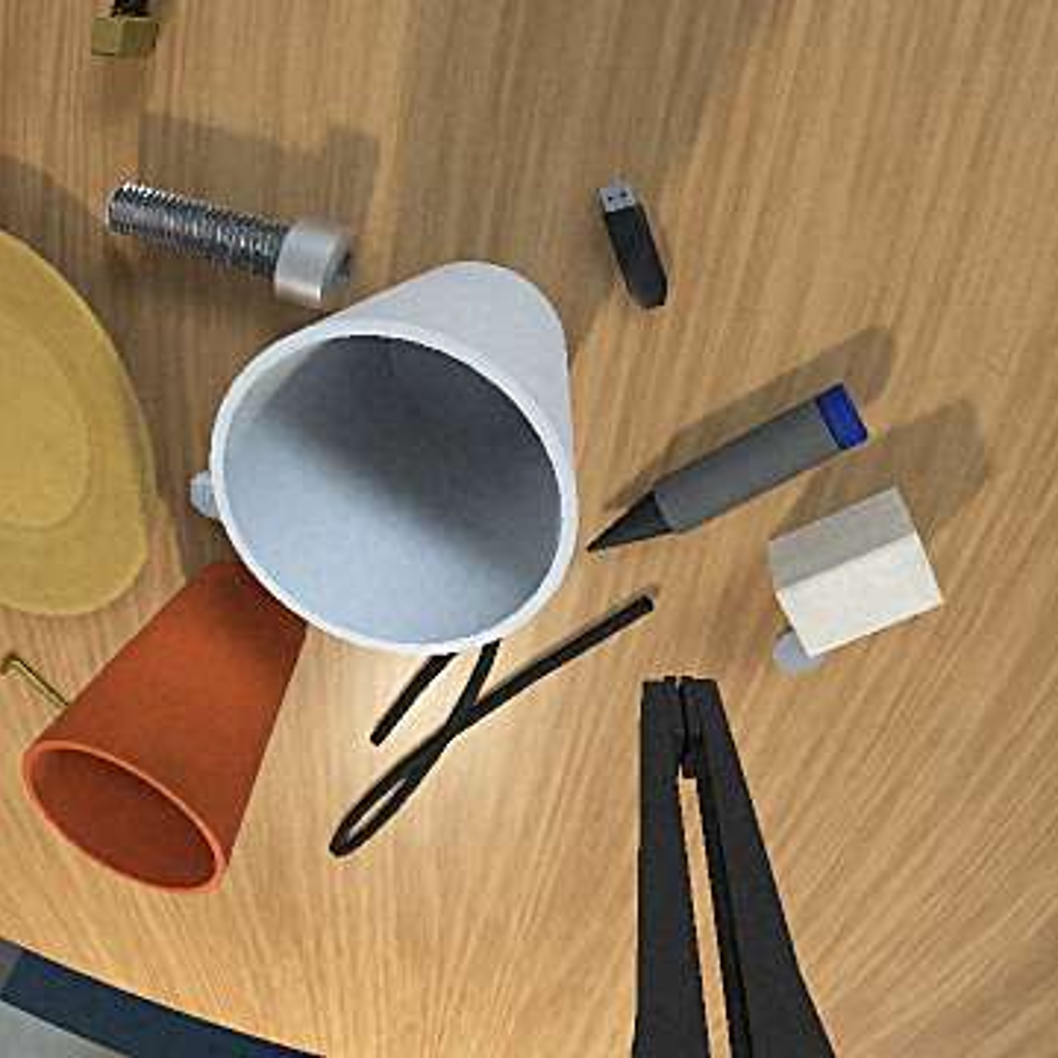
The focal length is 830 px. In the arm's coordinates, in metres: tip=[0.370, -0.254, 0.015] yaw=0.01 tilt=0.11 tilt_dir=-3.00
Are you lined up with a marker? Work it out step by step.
Marker: at (742, 468)
Going straight down, the gripper lands at: (674, 440)
Error right in the image ≈ 0.019 m
Error up in the image ≈ 0.001 m
Image right, in the arm's axes = (cos(yaw), sin(yaw)) = (cos(0.01), sin(0.01)) = (1.000, 0.010)
Image up, in the arm's axes = (-sin(yaw), cos(yaw)) = (-0.010, 1.000)
Move = error right × image right + error up × image up = 0.019 × (1.000, 0.010) + 0.001 × (-0.010, 1.000) = (0.019, 0.001) m
Target = tip + move = (0.370, -0.254) + (0.019, 0.001) = (0.389, -0.253) m
Length of the move = √(0.019² + 0.001²) = 0.019 m
Lined up (within 0.02 m)? 0.019 < 0.02, so yes
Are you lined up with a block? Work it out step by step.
Block: at (853, 574)
Going straight down, the gripper lands at: (674, 440)
Error right in the image ≈ 0.054 m
Error up in the image ≈ -0.026 m
Image right, in the arm's axes = (cos(yaw), sin(yaw)) = (cos(0.01), sin(0.01)) = (1.000, 0.010)
Image up, in the arm's axes = (-sin(yaw), cos(yaw)) = (-0.010, 1.000)
Move = error right × image right + error up × image up = 0.054 × (1.000, 0.010) + (-0.026) × (-0.010, 1.000) = (0.054, -0.025) m
Target = tip + move = (0.370, -0.254) + (0.054, -0.025) = (0.424, -0.279) m
Length of the move = √(0.054² + (-0.025)²) = 0.060 m
Lined up (within 0.02 m)? 0.060 ≥ 0.02, so no
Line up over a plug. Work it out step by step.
Plug: at (633, 245)
Going straight down, the gripper lands at: (674, 440)
Error right in the image ≈ -0.014 m
Error up in the image ≈ 0.060 m
Image right, in the arm's axes = (cos(yaw), sin(yaw)) = (cos(0.01), sin(0.01)) = (1.000, 0.010)
Image up, in the arm's axes = (-sin(yaw), cos(yaw)) = (-0.010, 1.000)
Move = error right × image right + error up × image up = -0.014 × (1.000, 0.010) + 0.060 × (-0.010, 1.000) = (-0.015, 0.060) m
Target = tip + move = (0.370, -0.254) + (-0.015, 0.060) = (0.355, -0.194) m
Length of the move = √((-0.015)² + 0.060²) = 0.062 m
Lined up before moving (within 0.02 m)? 0.062 ≥ 0.02, so no
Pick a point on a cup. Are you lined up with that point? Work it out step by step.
Cup: at (407, 462)
Going straight down, the gripper lands at: (674, 440)
Error right in the image ≈ -0.075 m
Error up in the image ≈ 0.003 m
Image right, in the arm's axes = (cos(yaw), sin(yaw)) = (cos(0.01), sin(0.01)) = (1.000, 0.010)
Image up, in the arm's axes = (-sin(yaw), cos(yaw)) = (-0.010, 1.000)
Move = error right × image right + error up × image up = -0.075 × (1.000, 0.010) + 0.003 × (-0.010, 1.000) = (-0.075, 0.002) m
Target = tip + move = (0.370, -0.254) + (-0.075, 0.002) = (0.295, -0.252) m
Length of the move = √((-0.075)² + 0.002²) = 0.075 m
Lined up (within 0.02 m)? 0.075 ≥ 0.02, so no
